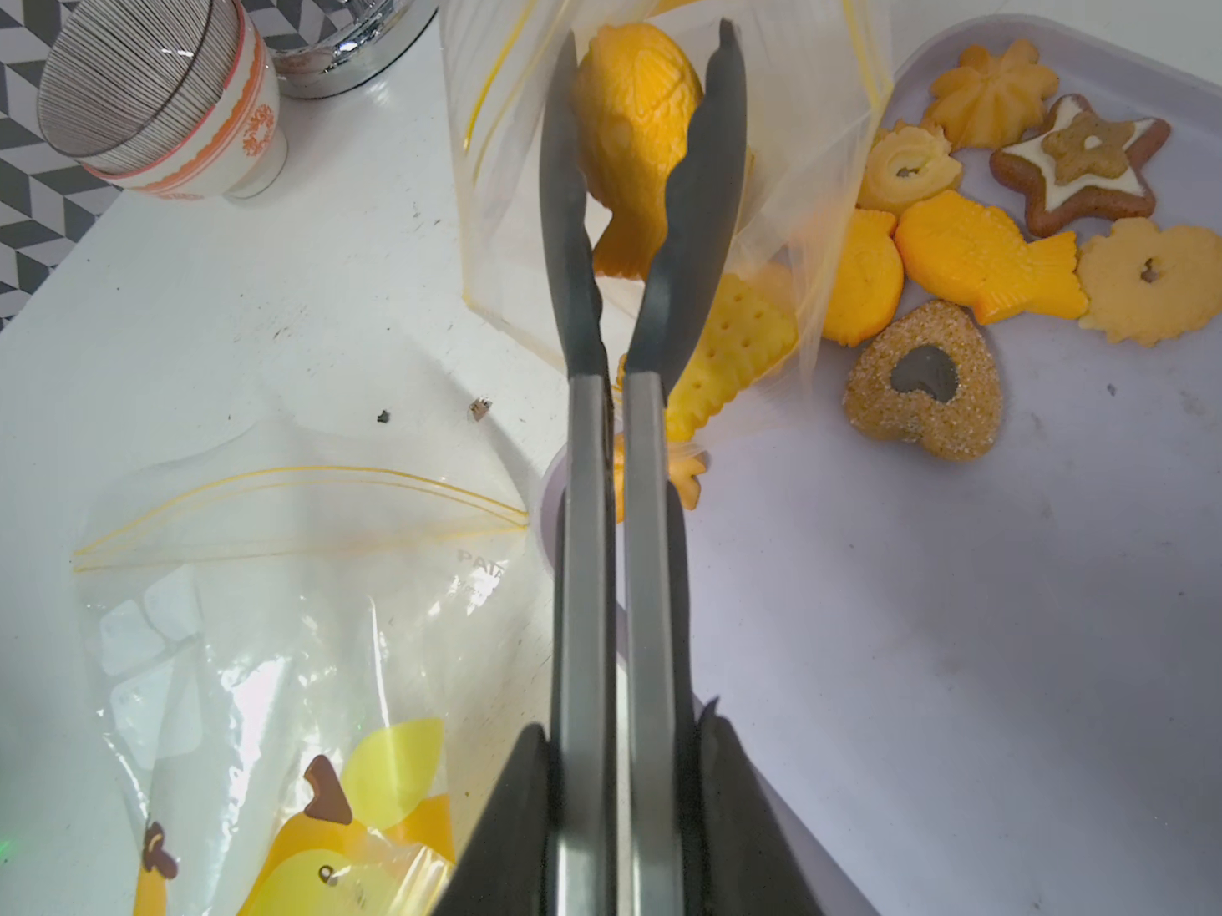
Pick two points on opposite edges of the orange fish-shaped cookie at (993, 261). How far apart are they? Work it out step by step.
Real size ≈ 3.4 cm
Opposite edges: (974, 316), (1009, 217)
Size in pixels = √((1009 − 974)² + (316 − 217)²) = 105 px
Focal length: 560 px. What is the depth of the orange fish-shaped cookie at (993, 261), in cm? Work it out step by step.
Depth = focal length × real size / size in pixels = 560 × 3.4 / 105 = 18.1 cm
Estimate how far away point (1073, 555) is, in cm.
17.3
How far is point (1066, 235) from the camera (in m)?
0.188
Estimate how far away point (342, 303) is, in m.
0.291
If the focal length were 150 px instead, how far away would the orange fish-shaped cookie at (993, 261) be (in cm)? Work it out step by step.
Depth = focal length × real size / size in pixels = 150 × 3.4 / 105 = 4.9 cm
